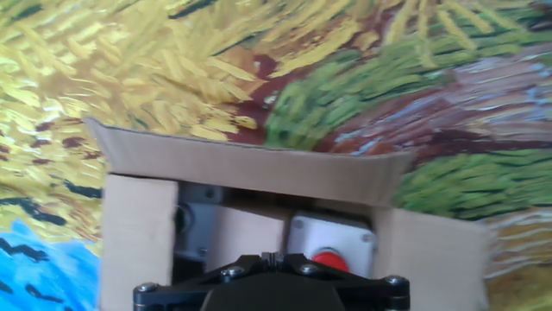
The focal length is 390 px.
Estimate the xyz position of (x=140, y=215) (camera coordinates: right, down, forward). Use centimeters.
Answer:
(-10.0, 4.6, 28.4)

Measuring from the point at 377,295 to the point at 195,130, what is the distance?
0.33 meters

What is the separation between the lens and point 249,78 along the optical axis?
416mm

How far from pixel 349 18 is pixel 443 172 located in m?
0.18

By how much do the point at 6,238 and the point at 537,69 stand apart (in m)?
0.60

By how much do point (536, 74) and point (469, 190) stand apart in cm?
13.2

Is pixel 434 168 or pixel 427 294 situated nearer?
pixel 427 294

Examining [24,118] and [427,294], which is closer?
[427,294]

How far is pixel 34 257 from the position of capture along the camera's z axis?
438 mm

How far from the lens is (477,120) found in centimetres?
39.3

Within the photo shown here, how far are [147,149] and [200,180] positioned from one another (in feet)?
0.14

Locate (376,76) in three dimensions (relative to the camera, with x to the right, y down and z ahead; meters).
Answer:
(0.101, -0.078, 0.404)

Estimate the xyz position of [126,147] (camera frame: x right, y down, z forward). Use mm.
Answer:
(-102, -3, 263)

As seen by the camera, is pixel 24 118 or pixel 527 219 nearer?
pixel 527 219

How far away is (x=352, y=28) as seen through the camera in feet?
1.33

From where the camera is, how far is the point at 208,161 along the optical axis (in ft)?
0.86

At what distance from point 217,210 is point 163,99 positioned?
0.17 meters

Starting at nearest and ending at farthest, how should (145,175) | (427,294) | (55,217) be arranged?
(427,294) < (145,175) < (55,217)

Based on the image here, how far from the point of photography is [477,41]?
0.39 meters

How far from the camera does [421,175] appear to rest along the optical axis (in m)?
0.40

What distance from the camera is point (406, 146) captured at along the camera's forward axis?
1.310 ft

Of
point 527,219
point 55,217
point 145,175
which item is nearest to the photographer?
point 145,175

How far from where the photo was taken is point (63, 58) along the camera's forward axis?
0.44 m
